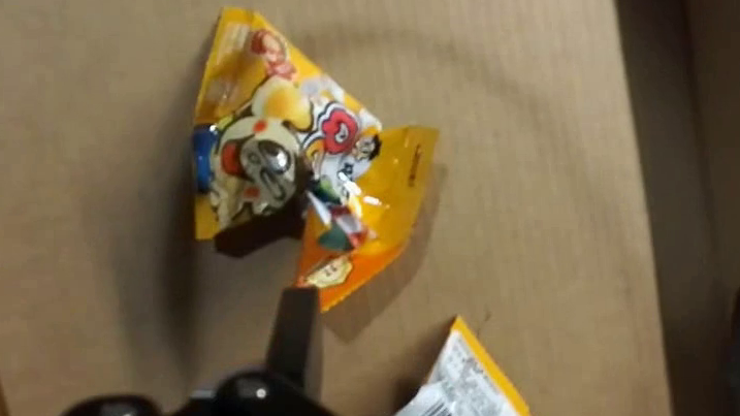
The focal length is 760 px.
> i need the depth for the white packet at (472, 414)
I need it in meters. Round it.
0.30 meters.
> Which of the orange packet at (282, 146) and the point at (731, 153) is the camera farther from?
The point at (731, 153).
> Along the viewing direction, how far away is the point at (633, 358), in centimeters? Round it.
35 centimeters.
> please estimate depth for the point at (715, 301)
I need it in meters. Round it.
0.36 meters.
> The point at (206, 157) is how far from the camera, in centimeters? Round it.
27 centimeters.
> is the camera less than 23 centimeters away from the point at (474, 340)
No.
